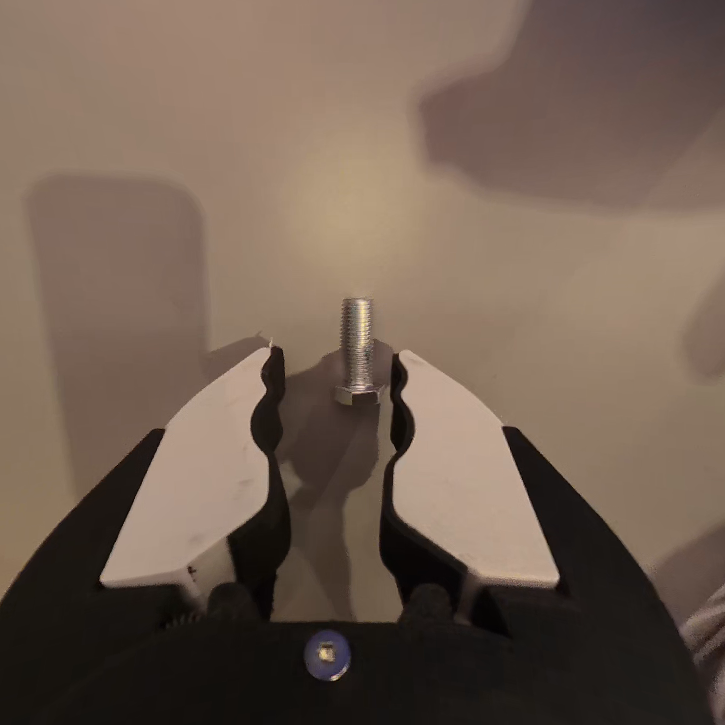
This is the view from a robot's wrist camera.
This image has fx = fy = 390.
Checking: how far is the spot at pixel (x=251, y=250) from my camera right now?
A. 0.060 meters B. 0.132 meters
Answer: B.
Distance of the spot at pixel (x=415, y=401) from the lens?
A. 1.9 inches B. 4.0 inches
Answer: B.
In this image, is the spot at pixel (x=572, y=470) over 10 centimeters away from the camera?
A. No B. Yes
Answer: B.
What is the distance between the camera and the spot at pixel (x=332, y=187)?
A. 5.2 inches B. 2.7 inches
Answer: A.
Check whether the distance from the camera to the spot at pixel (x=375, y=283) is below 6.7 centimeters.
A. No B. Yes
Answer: A.
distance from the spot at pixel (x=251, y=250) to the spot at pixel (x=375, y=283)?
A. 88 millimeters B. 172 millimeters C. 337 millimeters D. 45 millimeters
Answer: D.
